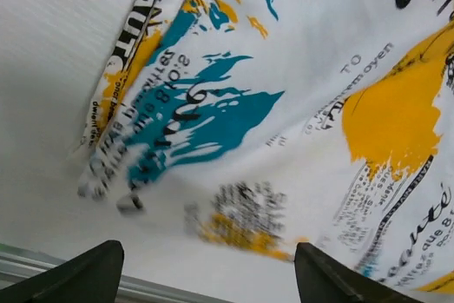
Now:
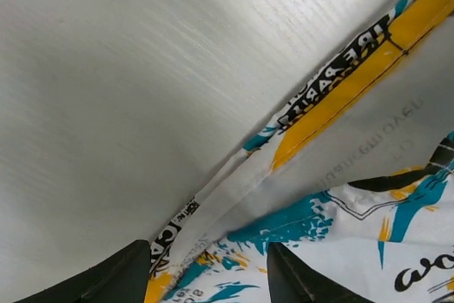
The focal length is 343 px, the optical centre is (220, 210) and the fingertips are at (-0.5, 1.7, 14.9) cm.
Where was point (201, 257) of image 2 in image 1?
[187, 2]
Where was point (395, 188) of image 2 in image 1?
out of view
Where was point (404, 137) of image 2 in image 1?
out of view
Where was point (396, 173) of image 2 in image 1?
out of view
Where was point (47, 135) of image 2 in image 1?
out of view
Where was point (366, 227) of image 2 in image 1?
out of view
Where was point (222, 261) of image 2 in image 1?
[209, 13]
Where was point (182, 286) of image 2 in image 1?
[166, 45]
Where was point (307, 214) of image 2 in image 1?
out of view
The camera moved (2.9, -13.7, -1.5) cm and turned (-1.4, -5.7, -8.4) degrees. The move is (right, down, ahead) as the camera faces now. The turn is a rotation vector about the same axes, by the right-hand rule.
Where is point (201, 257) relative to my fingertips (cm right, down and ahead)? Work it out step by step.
Same point in image 1: (187, 2)
Lens distortion: small
Corrected for the turn = (187, 2) rotated by (1.4, 5.7, 8.4) degrees = (253, -10)
Disparity in y = -10 − 257 = -267 px
Pixels from centre = -10 − 210 = -220 px
Depth = (focal length × move down − pixels from centre × move ahead) ÷ disparity = (343 × (-13.7) − (-220) × (-1.5)) ÷ (-267) = (-4699.1 − 330) ÷ (-267) = -5029.1 ÷ (-267) = 18.8 cm
Right of the camera = (x − centre x) × depth ÷ focal length = (201 − 220) × 18.8 ÷ 343 = -1.0 cm
Down from the camera = (y − centre y) × depth ÷ focal length = (257 − 210) × 18.8 ÷ 343 = 2.6 cm
From the fingertips = (right, down, depth) − fingertips = (-1.0, 2.6, 18.8) − (-0.5, 1.7, 14.9) = (-0.5, 0.9, 3.9) cm
Between the fingers? no
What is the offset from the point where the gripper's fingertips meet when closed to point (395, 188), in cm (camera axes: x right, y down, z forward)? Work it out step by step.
Same point in image 1: out of view, so can't triangulate
Depth by eye ≈ 16.6 cm
Right of the camera = (x − centre x) × depth ÷ focal length = (395 − 220) × 16.6 ÷ 343 = 8.5 cm
Down from the camera = (y − centre y) × depth ÷ focal length = (188 − 210) × 16.6 ÷ 343 = -1.1 cm
From the fingertips = (right, down, depth) − fingertips = (8.5, -1.1, 16.6) − (-0.5, 1.7, 14.9) = (9.0, -2.8, 1.7) cm
Between the fingers? no
